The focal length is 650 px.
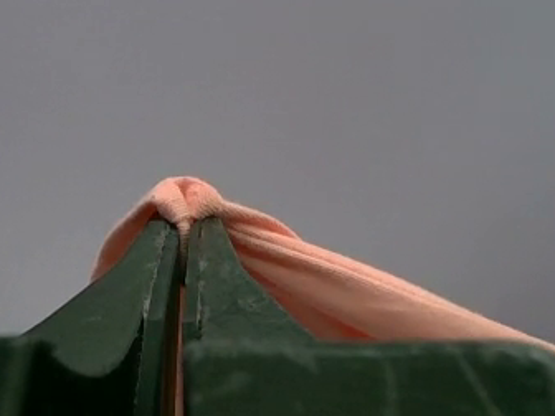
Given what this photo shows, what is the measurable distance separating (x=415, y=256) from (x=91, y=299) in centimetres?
97.3

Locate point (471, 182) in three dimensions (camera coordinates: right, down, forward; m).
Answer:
(0.285, -0.040, 0.988)

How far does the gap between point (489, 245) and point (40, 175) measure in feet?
2.25

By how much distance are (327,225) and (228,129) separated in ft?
0.72

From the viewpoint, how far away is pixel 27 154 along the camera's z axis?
815 millimetres

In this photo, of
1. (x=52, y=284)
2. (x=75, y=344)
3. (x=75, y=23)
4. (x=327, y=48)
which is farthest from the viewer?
(x=52, y=284)

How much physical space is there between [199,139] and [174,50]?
0.419 feet

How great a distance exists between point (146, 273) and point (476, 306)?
107.3cm

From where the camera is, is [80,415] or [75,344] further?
[75,344]

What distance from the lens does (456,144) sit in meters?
0.95

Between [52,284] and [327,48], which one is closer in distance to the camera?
[327,48]

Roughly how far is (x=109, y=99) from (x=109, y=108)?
12 mm

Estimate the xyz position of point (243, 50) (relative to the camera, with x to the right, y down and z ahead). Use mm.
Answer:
(-44, -201, 811)

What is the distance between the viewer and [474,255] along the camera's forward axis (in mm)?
1056

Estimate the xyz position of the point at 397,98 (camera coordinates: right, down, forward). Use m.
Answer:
(0.162, -0.151, 0.893)

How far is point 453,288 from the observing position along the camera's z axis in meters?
1.08

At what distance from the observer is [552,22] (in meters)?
0.89

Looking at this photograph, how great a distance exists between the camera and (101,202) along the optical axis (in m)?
0.87

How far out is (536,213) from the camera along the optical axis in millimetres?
1043

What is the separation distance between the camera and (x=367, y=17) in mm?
825

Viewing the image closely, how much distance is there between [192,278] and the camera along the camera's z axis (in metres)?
0.10

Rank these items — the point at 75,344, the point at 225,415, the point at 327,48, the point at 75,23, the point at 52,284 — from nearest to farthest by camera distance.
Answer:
1. the point at 225,415
2. the point at 75,344
3. the point at 75,23
4. the point at 327,48
5. the point at 52,284
